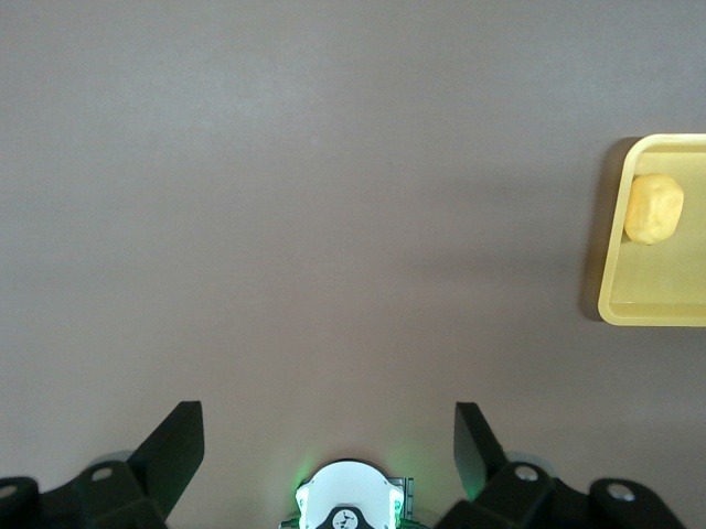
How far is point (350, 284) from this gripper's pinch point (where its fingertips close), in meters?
0.454

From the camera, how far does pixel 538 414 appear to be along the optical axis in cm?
65.8

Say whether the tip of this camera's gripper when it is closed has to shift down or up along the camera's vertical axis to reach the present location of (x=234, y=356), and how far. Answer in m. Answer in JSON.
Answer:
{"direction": "down", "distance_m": 0.073}

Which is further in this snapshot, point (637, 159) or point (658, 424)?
point (658, 424)

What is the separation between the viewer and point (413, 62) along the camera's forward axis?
20.79 inches

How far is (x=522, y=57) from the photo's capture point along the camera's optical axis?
520 mm

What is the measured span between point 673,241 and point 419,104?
390mm

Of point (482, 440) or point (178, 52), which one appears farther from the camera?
point (178, 52)

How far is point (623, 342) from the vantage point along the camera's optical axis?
61.7 cm

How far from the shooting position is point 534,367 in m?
0.637

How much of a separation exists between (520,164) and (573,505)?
521mm

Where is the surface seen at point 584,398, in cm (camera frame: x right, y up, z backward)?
(34.6, -19.7, -64.6)

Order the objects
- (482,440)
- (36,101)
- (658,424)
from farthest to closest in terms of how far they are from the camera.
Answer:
(658,424) → (36,101) → (482,440)

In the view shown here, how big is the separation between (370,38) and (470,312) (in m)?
0.389

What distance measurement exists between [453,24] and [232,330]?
512mm

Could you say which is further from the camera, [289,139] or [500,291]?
[500,291]

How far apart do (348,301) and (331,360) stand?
10.1 cm

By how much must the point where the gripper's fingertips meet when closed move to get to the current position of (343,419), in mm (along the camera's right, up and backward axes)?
(-10, -177, -516)

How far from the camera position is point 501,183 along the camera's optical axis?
22.21 inches

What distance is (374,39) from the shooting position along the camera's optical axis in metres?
0.523

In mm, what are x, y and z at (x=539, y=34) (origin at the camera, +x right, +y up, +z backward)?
(222, 283, -512)

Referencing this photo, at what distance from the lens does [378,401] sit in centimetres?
66.8

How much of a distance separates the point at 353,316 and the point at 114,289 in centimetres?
36.3

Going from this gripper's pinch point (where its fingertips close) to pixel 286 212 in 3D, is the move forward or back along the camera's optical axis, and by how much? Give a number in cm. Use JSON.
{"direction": "forward", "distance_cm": 42.7}

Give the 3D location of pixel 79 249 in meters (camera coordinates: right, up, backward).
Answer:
(-0.407, 0.029, -0.624)

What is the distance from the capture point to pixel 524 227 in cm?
57.9

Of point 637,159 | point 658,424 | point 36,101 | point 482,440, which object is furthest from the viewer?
point 658,424
